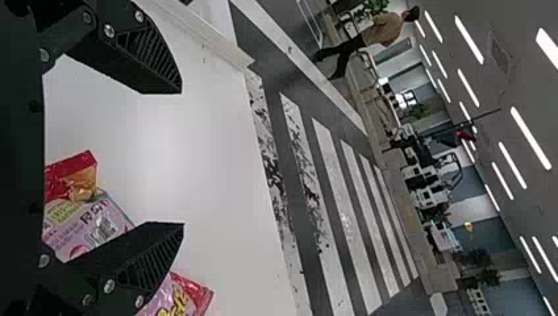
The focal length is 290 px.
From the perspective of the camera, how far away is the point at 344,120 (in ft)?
16.61

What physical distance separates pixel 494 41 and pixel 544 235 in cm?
526.7

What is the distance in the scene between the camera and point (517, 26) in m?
3.90

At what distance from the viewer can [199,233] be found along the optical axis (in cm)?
41.2

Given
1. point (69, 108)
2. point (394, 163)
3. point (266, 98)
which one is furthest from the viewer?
point (394, 163)

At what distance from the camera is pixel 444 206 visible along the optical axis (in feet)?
29.73

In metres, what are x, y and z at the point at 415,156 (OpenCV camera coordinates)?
(3.913, -0.023, 8.470)

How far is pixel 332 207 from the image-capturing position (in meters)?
2.98

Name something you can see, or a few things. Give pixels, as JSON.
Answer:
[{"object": "bag", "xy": [88, 223]}]

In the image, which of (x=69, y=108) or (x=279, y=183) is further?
(x=279, y=183)

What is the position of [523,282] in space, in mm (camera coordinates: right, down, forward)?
(9134, 4794, 10818)

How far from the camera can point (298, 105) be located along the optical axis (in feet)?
10.85

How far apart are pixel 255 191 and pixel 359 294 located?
8.577 ft

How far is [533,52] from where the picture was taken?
3780mm

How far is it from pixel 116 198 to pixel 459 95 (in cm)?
1095.0

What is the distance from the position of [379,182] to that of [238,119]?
17.702 feet

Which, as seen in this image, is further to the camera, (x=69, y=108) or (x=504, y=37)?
(x=504, y=37)

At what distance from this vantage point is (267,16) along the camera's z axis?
11.983 ft
